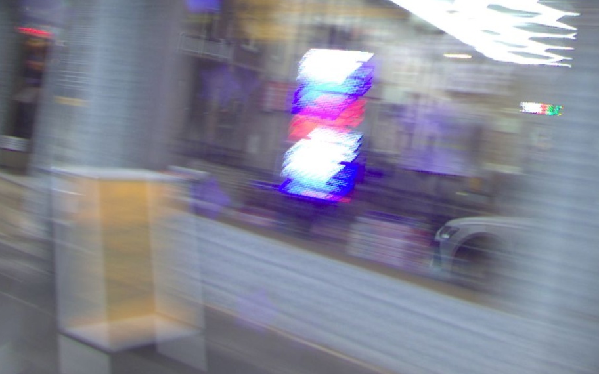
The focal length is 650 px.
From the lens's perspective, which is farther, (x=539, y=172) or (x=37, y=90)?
(x=37, y=90)

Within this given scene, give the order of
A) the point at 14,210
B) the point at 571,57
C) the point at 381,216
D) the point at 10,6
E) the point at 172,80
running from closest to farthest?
the point at 571,57 < the point at 381,216 < the point at 172,80 < the point at 14,210 < the point at 10,6

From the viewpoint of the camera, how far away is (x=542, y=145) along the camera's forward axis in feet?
12.0

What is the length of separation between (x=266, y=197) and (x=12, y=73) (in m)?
4.82

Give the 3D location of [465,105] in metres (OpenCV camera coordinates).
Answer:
(1.29, -0.61, 4.91)

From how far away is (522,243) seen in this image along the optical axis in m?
3.72

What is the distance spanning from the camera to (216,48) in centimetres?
749

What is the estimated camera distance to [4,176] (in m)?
7.92

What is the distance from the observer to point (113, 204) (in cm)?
374

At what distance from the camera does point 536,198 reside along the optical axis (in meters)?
3.65

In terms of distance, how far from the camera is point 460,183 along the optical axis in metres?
4.85

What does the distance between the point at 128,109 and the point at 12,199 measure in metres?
2.35

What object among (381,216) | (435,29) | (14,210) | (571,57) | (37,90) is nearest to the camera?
(571,57)

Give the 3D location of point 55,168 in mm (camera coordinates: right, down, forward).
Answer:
(-2288, -176, 6394)

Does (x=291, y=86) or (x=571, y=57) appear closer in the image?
(x=571, y=57)

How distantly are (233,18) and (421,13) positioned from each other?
260cm

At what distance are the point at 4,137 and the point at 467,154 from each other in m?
5.99

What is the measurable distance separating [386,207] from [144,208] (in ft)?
4.99

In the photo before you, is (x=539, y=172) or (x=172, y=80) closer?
(x=539, y=172)

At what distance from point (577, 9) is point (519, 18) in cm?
417

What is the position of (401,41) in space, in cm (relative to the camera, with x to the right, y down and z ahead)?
(146, -198, 900)

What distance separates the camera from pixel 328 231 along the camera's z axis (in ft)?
15.4

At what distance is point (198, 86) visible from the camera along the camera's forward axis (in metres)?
7.65
